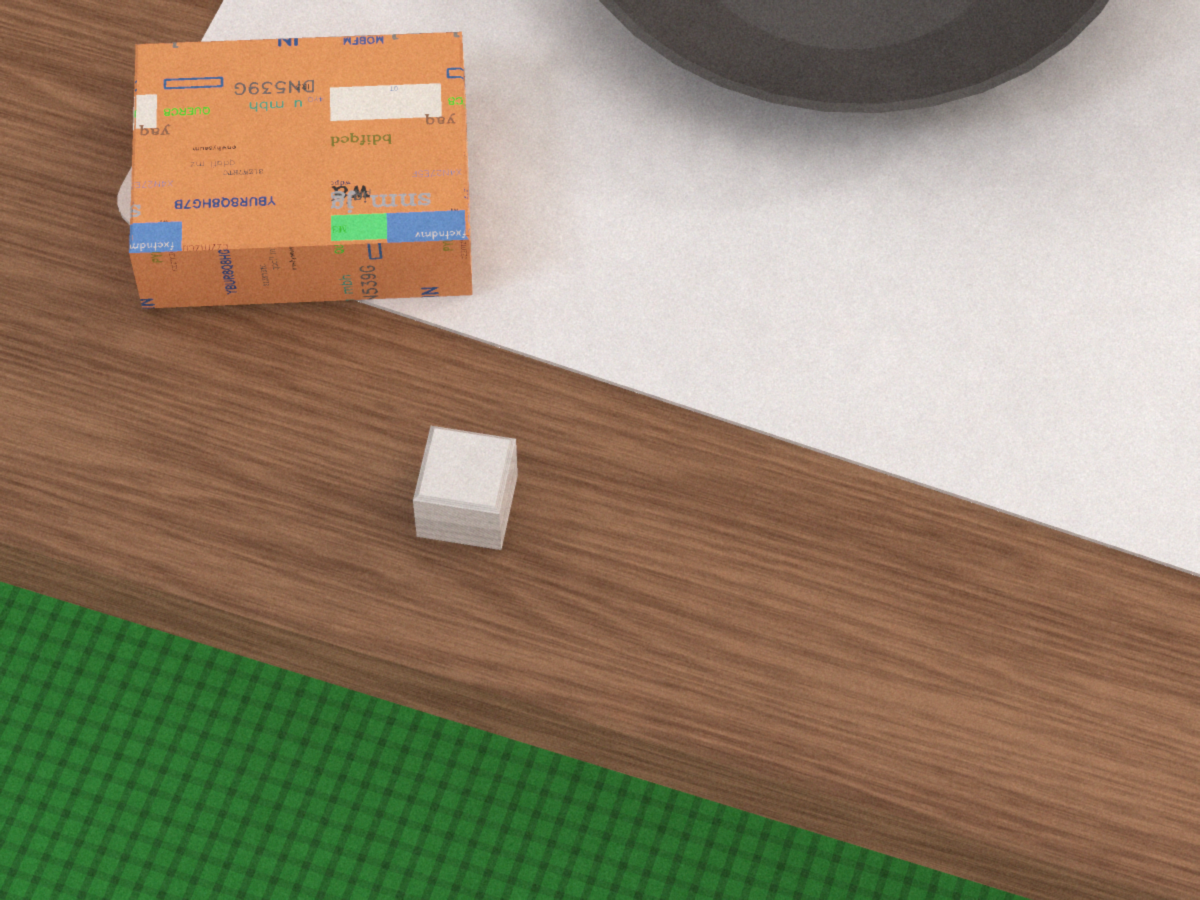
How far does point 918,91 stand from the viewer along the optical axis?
80.7 centimetres

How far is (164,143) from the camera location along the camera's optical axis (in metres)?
0.79

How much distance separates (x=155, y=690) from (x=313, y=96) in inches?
35.43

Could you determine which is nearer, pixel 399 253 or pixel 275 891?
pixel 399 253

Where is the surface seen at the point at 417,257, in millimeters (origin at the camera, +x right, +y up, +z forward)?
(-47, 49, 782)

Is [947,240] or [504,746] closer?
[947,240]

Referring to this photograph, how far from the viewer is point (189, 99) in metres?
0.80

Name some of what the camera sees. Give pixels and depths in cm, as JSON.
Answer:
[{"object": "box", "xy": [300, 170], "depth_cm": 78.5}]

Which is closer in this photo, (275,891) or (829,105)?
(829,105)

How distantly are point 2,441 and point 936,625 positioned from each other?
0.788 ft

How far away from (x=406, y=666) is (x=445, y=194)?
0.12 m

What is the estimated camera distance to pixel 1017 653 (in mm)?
750

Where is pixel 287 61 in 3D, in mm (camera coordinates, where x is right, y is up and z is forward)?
(-82, 102, 802)

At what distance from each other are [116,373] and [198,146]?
0.06 meters

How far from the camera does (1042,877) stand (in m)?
0.73

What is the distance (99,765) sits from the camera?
1.63m

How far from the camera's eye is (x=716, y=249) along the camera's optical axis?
80.7cm

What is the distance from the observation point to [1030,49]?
2.665 feet
